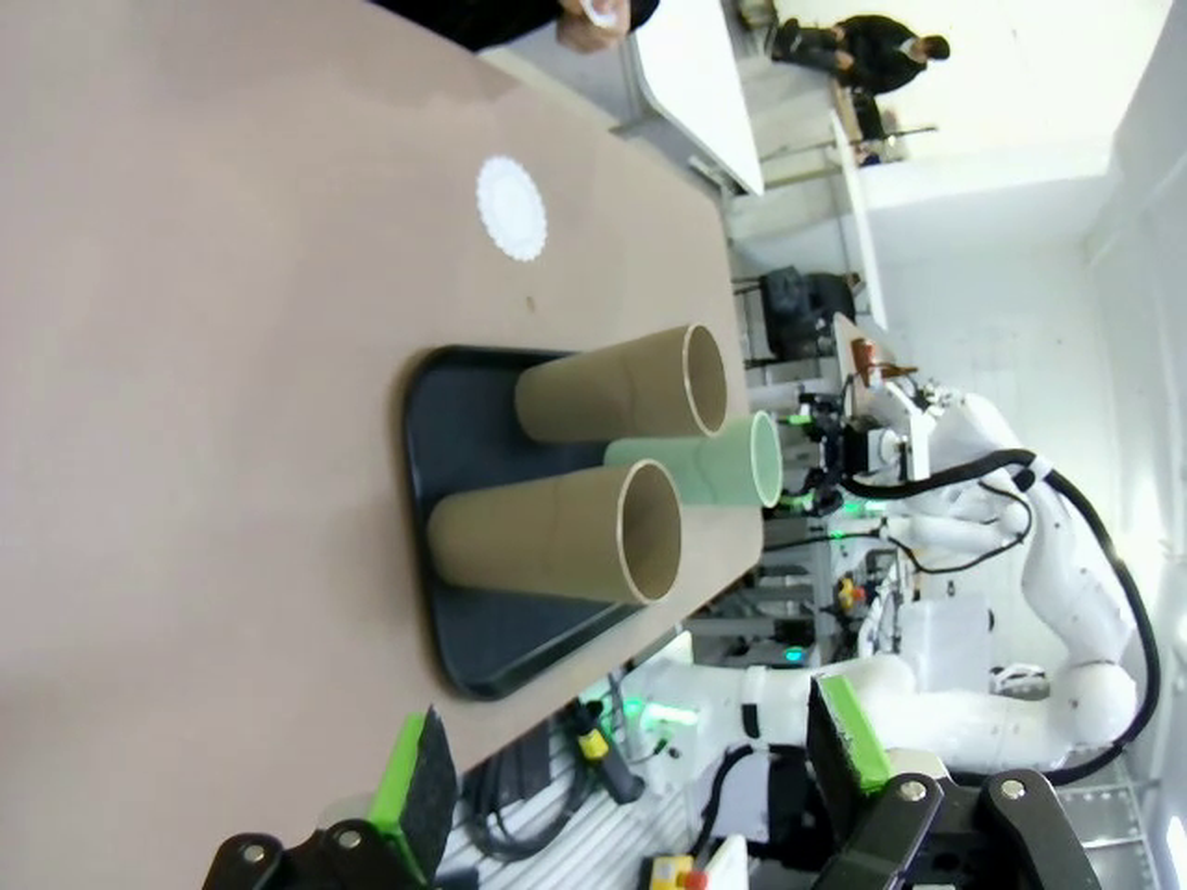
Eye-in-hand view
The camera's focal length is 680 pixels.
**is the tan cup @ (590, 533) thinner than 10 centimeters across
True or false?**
true

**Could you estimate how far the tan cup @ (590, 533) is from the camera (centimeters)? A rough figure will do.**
37 centimeters

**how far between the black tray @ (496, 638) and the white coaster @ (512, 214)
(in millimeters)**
360 millimeters

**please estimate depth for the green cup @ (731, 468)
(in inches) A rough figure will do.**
24 inches

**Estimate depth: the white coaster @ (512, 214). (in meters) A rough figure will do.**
0.57 meters

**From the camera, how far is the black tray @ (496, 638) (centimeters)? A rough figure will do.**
50 centimeters

